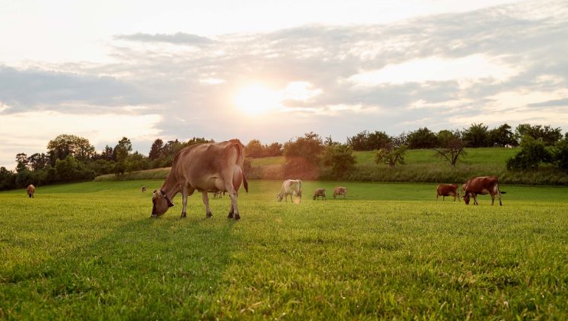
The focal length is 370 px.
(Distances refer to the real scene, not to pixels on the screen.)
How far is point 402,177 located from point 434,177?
223 inches

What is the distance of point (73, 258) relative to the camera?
6.45m

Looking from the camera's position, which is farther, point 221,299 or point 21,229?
point 21,229

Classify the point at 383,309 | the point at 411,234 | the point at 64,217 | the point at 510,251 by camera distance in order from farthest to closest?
1. the point at 64,217
2. the point at 411,234
3. the point at 510,251
4. the point at 383,309

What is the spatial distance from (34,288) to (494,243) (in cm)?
783

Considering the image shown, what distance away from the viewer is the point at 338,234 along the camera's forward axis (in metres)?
8.42

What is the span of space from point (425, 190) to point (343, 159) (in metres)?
23.5

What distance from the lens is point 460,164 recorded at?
73.0 meters

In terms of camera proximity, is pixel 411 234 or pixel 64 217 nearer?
pixel 411 234

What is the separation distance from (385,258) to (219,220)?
7.78 meters

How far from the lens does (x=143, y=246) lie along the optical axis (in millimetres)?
7636

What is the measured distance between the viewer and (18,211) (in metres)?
16.4

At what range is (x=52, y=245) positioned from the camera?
25.3 feet

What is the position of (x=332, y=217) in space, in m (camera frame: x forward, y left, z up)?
(12.79, -1.65, -1.96)

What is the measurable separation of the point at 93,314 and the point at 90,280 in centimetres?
123

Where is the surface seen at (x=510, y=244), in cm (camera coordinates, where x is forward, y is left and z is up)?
(734, -443, -164)

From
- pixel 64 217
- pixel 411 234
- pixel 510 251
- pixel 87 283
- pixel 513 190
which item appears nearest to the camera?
pixel 87 283

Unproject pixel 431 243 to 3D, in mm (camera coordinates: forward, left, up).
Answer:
(7487, -2942, -1656)

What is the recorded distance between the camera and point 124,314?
3.91 meters

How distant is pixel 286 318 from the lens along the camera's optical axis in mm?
3757

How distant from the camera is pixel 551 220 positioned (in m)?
12.3

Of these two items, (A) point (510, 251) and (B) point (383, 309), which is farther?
(A) point (510, 251)

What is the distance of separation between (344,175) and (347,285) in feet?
239
